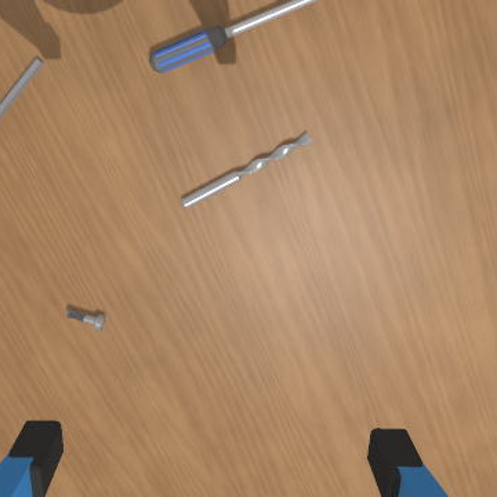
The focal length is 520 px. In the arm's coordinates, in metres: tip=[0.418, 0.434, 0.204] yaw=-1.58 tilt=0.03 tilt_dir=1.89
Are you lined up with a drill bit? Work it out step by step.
Drill bit: at (238, 174)
Where the gripper would land: (230, 203)
Offset right in the image ≈ 0.005 m
Offset up in the image ≈ 0.021 m
Image right, in the arm's axes = (cos(yaw), sin(yaw)) = (cos(-1.58), sin(-1.58)) = (-0.009, -1.000)
Image up, in the arm's axes = (-sin(yaw), cos(yaw)) = (1.000, -0.009)
Move = offset right × image right + offset up × image up = 0.005 × (-0.009, -1.000) + 0.021 × (1.000, -0.009) = (0.021, -0.005) m
New position = tip + move = (0.418, 0.434) + (0.021, -0.005) = (0.439, 0.429) m
Distance to move = √(0.021² + (-0.005)²) = 0.022 m
Lined up (within 0.02 m)? 0.022 ≥ 0.02, so no
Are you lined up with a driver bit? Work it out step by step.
Driver bit: at (4, 105)
Where the gripper would land: (230, 203)
Offset right in the image ≈ -0.141 m
Offset up in the image ≈ 0.060 m
Image right, in the arm's axes = (cos(yaw), sin(yaw)) = (cos(-1.58), sin(-1.58)) = (-0.009, -1.000)
Image up, in the arm's axes = (-sin(yaw), cos(yaw)) = (1.000, -0.009)
Move = offset right × image right + offset up × image up = -0.141 × (-0.009, -1.000) + 0.060 × (1.000, -0.009) = (0.061, 0.140) m
New position = tip + move = (0.418, 0.434) + (0.061, 0.140) = (0.479, 0.574) m
Distance to move = √(0.061² + 0.140²) = 0.153 m
Lined up (within 0.02 m)? 0.153 ≥ 0.02, so no
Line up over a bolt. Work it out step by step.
Bolt: at (87, 319)
Where the gripper would land: (230, 203)
Offset right in the image ≈ -0.098 m
Offset up in the image ≈ -0.084 m
Image right, in the arm's axes = (cos(yaw), sin(yaw)) = (cos(-1.58), sin(-1.58)) = (-0.009, -1.000)
Image up, in the arm's axes = (-sin(yaw), cos(yaw)) = (1.000, -0.009)
Move = offset right × image right + offset up × image up = -0.098 × (-0.009, -1.000) + (-0.084) × (1.000, -0.009) = (-0.083, 0.099) m
New position = tip + move = (0.418, 0.434) + (-0.083, 0.099) = (0.335, 0.533) m
Distance to move = √((-0.083)² + 0.099²) = 0.129 m
Lined up to begin with (within 0.02 m)? 0.129 ≥ 0.02, so no
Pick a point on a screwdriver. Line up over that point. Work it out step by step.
Screwdriver: at (213, 39)
Where the gripper would land: (230, 203)
Offset right in the image ≈ -0.012 m
Offset up in the image ≈ 0.099 m
Image right, in the arm's axes = (cos(yaw), sin(yaw)) = (cos(-1.58), sin(-1.58)) = (-0.009, -1.000)
Image up, in the arm's axes = (-sin(yaw), cos(yaw)) = (1.000, -0.009)
Move = offset right × image right + offset up × image up = -0.012 × (-0.009, -1.000) + 0.099 × (1.000, -0.009) = (0.099, 0.011) m
New position = tip + move = (0.418, 0.434) + (0.099, 0.011) = (0.517, 0.445) m
Distance to move = √(0.099² + 0.011²) = 0.100 m
Lined up to begin with (within 0.02 m)? 0.100 ≥ 0.02, so no
